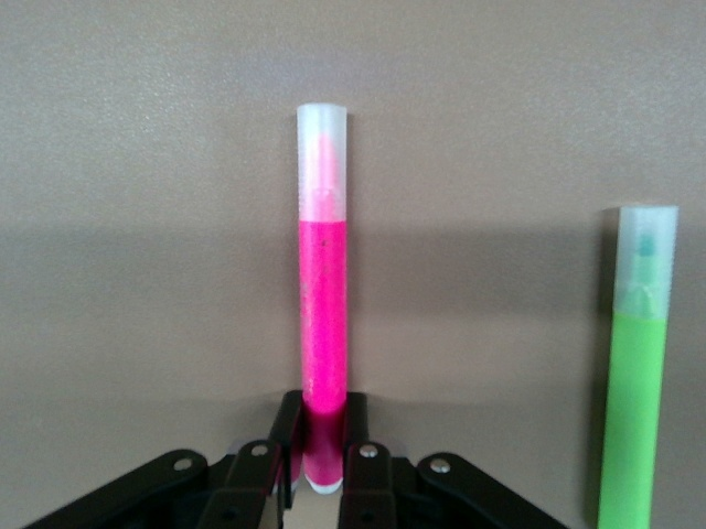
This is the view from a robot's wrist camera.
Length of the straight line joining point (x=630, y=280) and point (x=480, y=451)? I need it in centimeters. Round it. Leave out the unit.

8

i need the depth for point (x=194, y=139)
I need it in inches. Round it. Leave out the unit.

5

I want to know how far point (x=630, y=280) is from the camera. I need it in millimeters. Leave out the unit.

137

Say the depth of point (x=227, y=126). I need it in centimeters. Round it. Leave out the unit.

14

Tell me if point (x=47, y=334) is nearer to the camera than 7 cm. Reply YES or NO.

NO

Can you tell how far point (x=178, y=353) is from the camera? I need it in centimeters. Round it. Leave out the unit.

15

